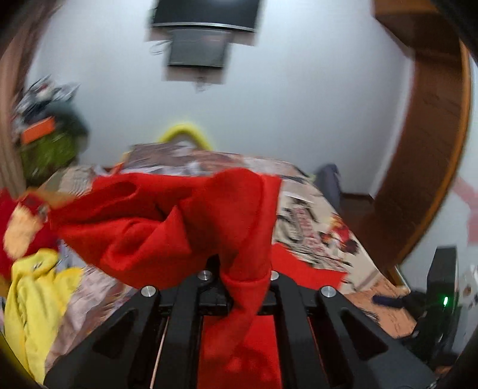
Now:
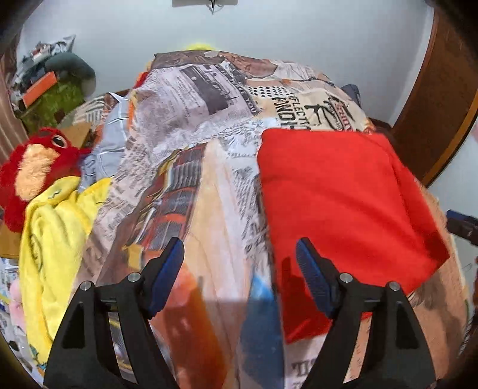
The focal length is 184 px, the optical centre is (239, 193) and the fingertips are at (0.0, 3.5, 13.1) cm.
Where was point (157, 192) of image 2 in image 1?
[119, 293]
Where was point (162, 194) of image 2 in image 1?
[123, 296]
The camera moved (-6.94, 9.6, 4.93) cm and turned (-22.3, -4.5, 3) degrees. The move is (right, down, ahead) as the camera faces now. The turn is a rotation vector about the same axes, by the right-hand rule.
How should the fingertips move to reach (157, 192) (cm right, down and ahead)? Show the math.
In image 1: (119, 293)
Lens distortion: too large to triangulate
Depth by eye ≈ 30.0 cm
Right of the camera ≈ -14.4 cm
Down from the camera ≈ -0.2 cm
From the fingertips = (right, down, depth) - fingertips = (-14.4, -0.2, 30.0) - (0.0, 3.5, 13.1) = (-14.4, -3.7, 16.9) cm
Would closing now pinch that exact spot? no
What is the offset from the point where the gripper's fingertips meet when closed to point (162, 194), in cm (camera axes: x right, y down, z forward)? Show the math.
In image 1: (123, 296)
Lens distortion: too large to triangulate
Depth by eye ≈ 29.4 cm
Right of the camera ≈ -13.1 cm
Down from the camera ≈ 0.1 cm
From the fingertips = (right, down, depth) - fingertips = (-13.1, 0.1, 29.4) - (0.0, 3.5, 13.1) = (-13.1, -3.4, 16.3) cm
Would closing now pinch that exact spot? no
